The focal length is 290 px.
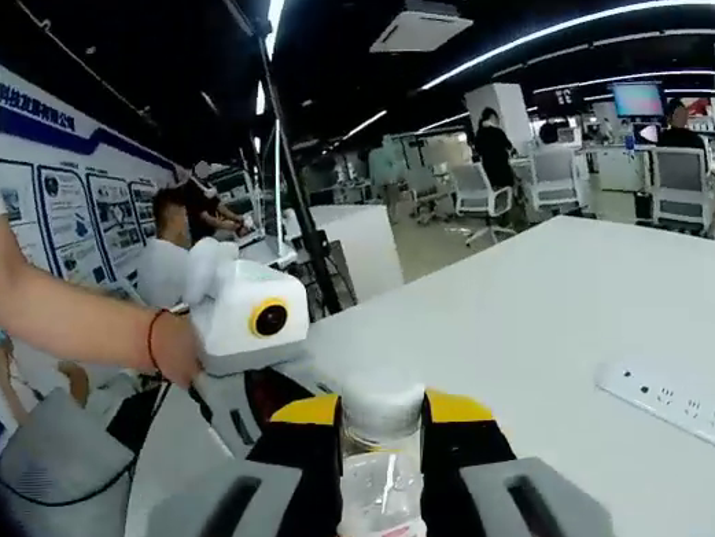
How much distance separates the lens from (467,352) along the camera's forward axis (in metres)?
0.363

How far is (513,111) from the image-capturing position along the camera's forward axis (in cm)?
414.1

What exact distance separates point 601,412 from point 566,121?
3608 mm

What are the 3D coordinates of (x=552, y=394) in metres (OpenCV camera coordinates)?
(0.206, 0.138, 0.238)

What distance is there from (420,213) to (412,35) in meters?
2.820

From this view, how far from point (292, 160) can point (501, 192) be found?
107.22 inches

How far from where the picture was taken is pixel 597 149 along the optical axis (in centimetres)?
346.9

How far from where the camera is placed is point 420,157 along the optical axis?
4822 mm

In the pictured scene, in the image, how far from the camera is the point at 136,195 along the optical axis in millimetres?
2738

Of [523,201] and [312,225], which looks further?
[523,201]

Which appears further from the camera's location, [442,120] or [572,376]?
[442,120]

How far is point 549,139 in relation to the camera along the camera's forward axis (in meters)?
2.223

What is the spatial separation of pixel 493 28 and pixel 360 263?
3768 mm

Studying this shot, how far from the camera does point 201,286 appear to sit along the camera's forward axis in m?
0.153

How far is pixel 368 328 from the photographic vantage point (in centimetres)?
50.0

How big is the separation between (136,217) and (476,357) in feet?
12.233

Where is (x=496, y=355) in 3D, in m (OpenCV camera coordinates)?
(0.179, 0.114, 0.336)

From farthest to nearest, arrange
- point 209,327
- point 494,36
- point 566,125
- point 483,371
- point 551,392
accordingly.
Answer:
point 494,36
point 566,125
point 483,371
point 551,392
point 209,327

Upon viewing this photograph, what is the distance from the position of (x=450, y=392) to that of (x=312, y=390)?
19.4cm

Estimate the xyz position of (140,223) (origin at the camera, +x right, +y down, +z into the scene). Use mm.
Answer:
(-2654, -527, 2769)

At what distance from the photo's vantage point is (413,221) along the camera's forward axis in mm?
4737

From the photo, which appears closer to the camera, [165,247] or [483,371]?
[483,371]

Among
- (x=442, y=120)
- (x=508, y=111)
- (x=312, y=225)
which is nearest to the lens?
(x=312, y=225)
